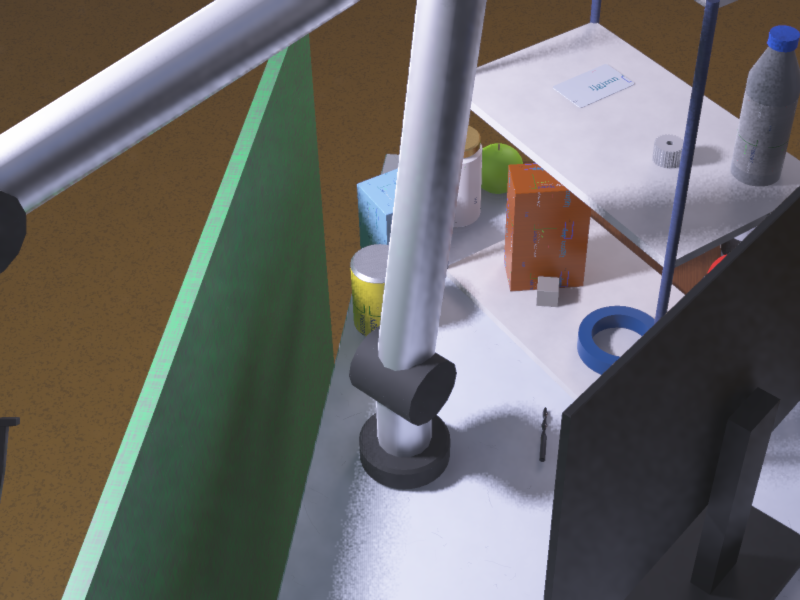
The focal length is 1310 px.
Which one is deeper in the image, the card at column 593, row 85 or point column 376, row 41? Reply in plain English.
Of point column 376, row 41 and the card at column 593, row 85, the more distant from the viewpoint is point column 376, row 41.
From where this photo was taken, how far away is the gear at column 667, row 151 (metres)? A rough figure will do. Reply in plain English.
The gear at column 667, row 151 appears at a camera distance of 1.5m.
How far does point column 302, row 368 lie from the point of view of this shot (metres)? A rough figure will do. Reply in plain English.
Point column 302, row 368 is at a depth of 2.1m.
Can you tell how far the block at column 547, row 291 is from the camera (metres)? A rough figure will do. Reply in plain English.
Looking through the camera, the block at column 547, row 291 is about 1.7m away.
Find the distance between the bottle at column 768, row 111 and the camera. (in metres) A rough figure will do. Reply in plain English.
The distance from the camera to the bottle at column 768, row 111 is 1.4m.
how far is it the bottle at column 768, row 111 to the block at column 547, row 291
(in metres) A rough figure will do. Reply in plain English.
Measured in 3D, the distance from the bottle at column 768, row 111 to the block at column 547, row 291 is 0.4m.
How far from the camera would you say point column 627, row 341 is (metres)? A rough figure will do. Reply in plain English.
Point column 627, row 341 appears at a camera distance of 1.7m.
